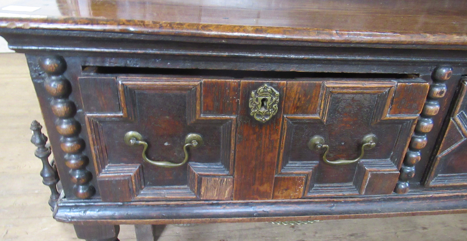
1. Judge whether the carved wooden finial lies more than 1 m away from the camera. (yes/no)
no
2. Judge whether pixel [238, 178] lies more than 0.3 m away from the camera. (yes/no)
yes
3. Judge whether pixel [238, 160] lies more than 0.4 m away from the camera. (yes/no)
yes
